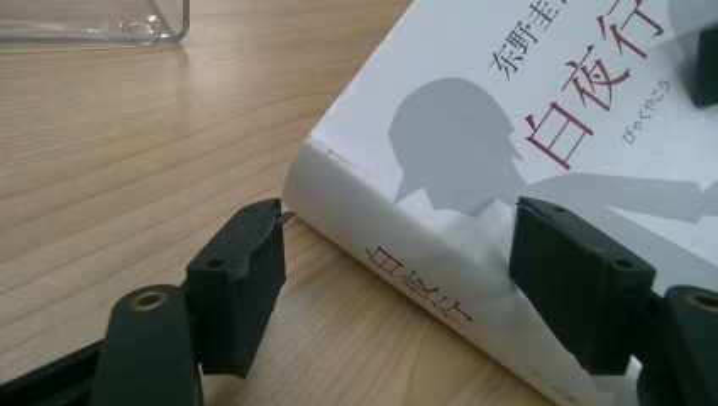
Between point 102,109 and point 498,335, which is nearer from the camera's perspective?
point 498,335

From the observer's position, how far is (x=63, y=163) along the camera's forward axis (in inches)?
4.94

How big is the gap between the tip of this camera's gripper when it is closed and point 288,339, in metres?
0.049

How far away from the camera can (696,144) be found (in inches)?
4.85

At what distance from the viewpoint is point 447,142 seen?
9.8cm

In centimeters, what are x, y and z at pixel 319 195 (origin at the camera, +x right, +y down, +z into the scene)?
(-1.1, -0.2, 10.1)

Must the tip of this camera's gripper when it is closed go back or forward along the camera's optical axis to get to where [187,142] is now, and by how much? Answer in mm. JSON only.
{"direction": "forward", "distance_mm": 34}

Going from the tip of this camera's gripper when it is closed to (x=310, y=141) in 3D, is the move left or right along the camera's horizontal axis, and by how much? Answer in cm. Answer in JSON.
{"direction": "left", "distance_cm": 2.2}

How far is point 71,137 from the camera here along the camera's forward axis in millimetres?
132

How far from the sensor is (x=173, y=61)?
17.2 cm

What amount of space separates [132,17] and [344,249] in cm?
15.6

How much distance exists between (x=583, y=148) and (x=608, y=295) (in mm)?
52

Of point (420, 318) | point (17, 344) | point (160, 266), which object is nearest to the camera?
point (17, 344)

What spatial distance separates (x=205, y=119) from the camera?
15.8cm

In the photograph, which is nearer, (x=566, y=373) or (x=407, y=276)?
(x=566, y=373)

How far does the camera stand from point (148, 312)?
61 mm

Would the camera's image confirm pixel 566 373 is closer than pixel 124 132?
Yes

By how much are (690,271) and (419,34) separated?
0.105 metres

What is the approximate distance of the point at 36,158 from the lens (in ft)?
0.405

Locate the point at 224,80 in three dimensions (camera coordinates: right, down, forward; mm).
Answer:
(-65, -59, 176)

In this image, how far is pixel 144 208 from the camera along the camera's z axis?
0.413 ft

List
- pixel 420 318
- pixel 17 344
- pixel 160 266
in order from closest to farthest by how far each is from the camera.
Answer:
pixel 17 344 → pixel 160 266 → pixel 420 318

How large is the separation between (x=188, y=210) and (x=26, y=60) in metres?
0.093

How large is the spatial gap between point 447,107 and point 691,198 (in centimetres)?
7.7

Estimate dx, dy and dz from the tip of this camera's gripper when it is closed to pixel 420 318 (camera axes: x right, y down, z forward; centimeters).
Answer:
(1.3, 3.6, 2.4)

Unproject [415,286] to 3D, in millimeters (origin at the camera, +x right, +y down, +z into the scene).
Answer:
(19, 29, 126)
